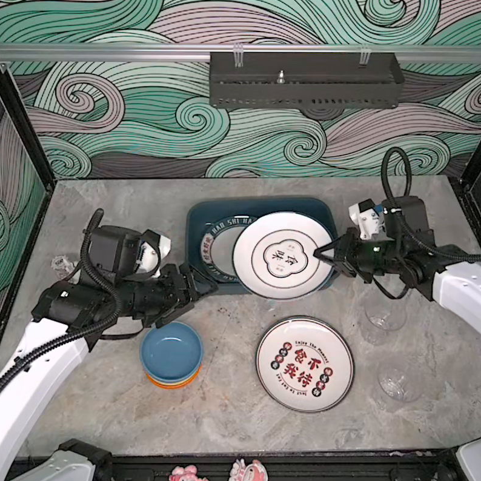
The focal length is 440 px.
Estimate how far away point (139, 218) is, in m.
1.170
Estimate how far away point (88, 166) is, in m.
1.258
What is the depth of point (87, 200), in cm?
120.4
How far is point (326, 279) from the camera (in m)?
0.798
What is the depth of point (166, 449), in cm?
79.8
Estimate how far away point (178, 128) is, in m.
1.171
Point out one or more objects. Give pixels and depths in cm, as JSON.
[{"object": "pink white small figure", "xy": [252, 478], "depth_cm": 73.4}, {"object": "clear plastic cup", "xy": [397, 383], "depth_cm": 87.3}, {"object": "orange shallow bowl", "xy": [171, 386], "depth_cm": 81.1}]
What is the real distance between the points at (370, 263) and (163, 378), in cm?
41.9
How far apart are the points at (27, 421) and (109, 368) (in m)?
0.462
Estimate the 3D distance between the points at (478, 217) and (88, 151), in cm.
110.1
